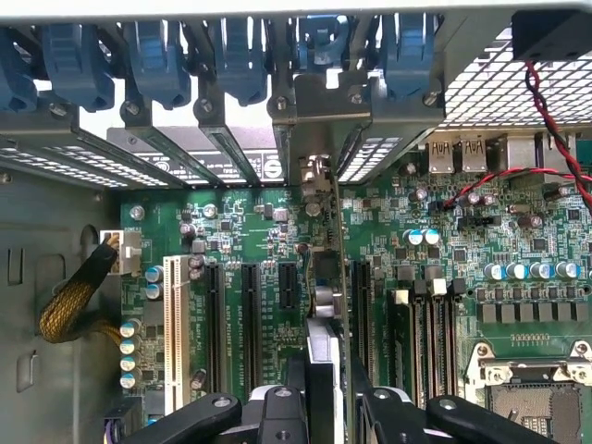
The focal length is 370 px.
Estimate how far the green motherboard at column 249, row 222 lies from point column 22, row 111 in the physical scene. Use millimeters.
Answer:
I get 124 millimetres.
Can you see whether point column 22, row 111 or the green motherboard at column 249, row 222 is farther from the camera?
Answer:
The green motherboard at column 249, row 222 is the more distant one.
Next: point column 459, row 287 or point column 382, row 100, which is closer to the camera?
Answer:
Point column 382, row 100 is nearer the lens.
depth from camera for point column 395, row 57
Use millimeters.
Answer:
86 millimetres.
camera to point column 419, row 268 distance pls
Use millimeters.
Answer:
Approximately 206 millimetres.
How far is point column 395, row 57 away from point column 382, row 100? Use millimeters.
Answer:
Around 14 millimetres, point to point.
